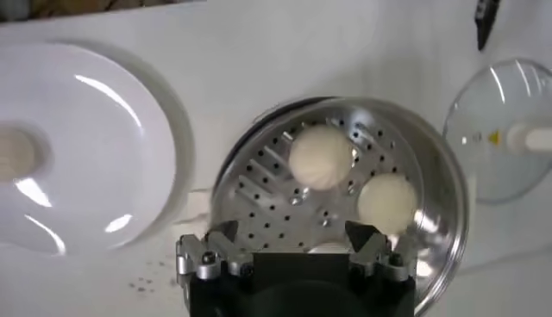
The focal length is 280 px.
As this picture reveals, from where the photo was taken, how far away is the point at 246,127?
0.48 m

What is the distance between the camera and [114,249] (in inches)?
19.03

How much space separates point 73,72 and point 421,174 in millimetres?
516

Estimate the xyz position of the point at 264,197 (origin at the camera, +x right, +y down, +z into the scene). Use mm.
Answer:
(-19, 48, 356)

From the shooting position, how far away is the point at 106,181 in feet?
1.49

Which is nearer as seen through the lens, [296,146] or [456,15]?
[296,146]

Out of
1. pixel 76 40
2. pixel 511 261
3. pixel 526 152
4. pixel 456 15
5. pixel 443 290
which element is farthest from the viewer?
pixel 511 261

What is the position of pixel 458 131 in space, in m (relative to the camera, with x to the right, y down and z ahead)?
(0.352, -0.056, 0.550)

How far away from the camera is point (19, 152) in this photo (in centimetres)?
40.8

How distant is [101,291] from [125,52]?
1.341ft

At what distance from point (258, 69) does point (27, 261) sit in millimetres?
495

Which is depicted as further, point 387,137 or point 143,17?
point 143,17

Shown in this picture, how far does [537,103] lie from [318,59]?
477 mm

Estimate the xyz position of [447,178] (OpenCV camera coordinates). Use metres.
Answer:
(0.201, 0.023, 0.336)

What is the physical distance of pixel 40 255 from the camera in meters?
0.46

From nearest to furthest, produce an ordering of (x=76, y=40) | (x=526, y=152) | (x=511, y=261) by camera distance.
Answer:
1. (x=76, y=40)
2. (x=526, y=152)
3. (x=511, y=261)

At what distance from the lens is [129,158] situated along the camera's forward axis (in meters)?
0.45

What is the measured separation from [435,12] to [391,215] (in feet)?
1.30

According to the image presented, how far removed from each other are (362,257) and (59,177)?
48.9 cm

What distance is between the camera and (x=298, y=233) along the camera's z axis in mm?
372

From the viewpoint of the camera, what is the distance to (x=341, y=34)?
0.48m

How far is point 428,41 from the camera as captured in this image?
51.1 centimetres

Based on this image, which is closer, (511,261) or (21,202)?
(21,202)
